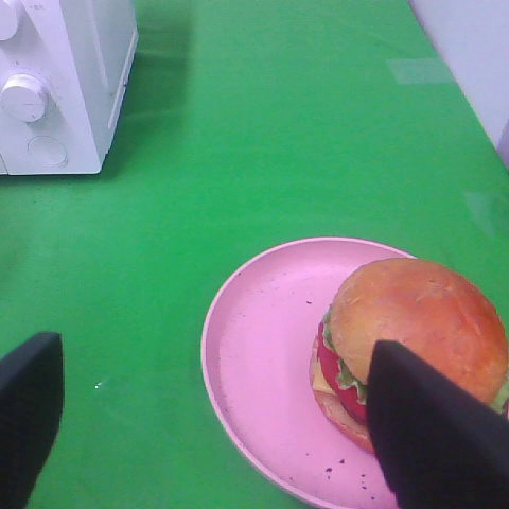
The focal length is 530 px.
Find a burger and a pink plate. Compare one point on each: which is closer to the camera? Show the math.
Burger: pixel (415, 302), depth ≈ 31.4 cm
Pink plate: pixel (276, 297), depth ≈ 43.3 cm
Comparison: 31.4 < 43.3
Answer: burger
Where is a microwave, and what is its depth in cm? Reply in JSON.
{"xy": [0, 87], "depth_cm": 44.8}
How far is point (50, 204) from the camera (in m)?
0.516
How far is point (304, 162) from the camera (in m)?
0.548
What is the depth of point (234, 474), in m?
0.346
